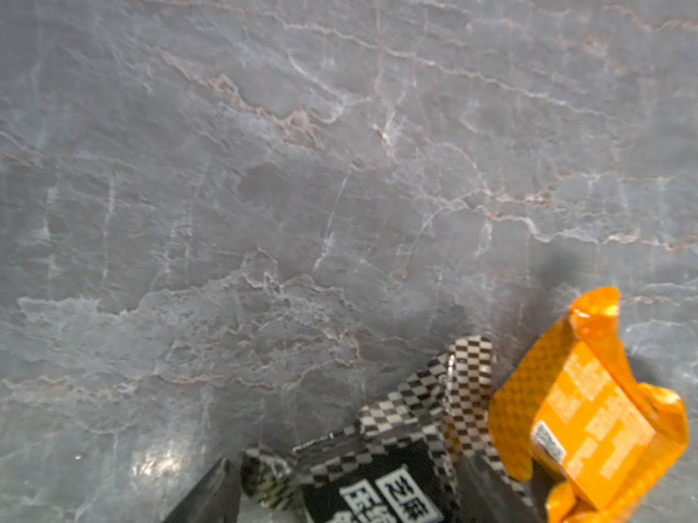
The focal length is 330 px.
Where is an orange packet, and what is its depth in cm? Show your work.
Location: (606, 426)
Edge pixels: (525, 356), (657, 480)
Span in pixels = √((657 − 525)² + (480 − 356)²) = 181 px
Actual span ≈ 5.6 cm
Distance = focal length × actual span / span in pixels = 330 × 5.6 / 181 = 10.2 cm
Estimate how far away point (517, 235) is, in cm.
11.6
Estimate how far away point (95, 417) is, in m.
0.10
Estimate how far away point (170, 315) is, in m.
0.10
